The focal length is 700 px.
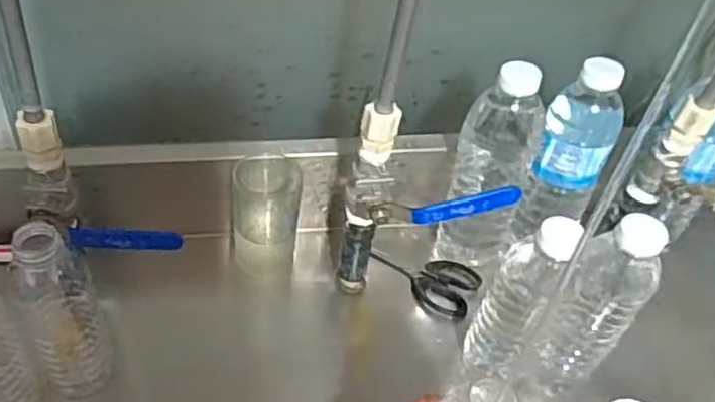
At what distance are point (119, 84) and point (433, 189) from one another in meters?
0.327

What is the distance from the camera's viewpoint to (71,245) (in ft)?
1.571

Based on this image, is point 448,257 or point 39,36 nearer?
point 39,36

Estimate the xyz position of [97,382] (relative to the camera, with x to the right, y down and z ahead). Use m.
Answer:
(-0.218, 0.152, 0.562)

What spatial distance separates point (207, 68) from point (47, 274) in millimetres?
291

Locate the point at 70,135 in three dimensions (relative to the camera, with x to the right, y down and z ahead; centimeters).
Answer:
(-29.8, -6.8, 69.5)

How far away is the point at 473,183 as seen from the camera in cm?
64.0

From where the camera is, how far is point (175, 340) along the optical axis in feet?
1.990

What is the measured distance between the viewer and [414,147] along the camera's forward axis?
26.00 inches

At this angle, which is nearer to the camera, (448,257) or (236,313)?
(236,313)

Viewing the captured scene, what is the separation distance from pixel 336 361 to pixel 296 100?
10.35 inches

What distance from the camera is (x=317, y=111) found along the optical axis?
71.4 cm

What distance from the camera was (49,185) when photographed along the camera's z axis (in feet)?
1.629

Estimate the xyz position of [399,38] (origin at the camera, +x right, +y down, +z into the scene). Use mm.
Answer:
(26, -109, 480)

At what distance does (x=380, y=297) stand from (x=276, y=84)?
0.767 feet

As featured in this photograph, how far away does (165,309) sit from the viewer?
0.609 meters

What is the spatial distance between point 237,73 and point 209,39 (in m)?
0.042

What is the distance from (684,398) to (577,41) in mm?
334

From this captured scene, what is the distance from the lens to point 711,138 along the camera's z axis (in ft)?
2.141

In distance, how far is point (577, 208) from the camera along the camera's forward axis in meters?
0.661

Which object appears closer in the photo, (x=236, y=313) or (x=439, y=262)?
(x=236, y=313)
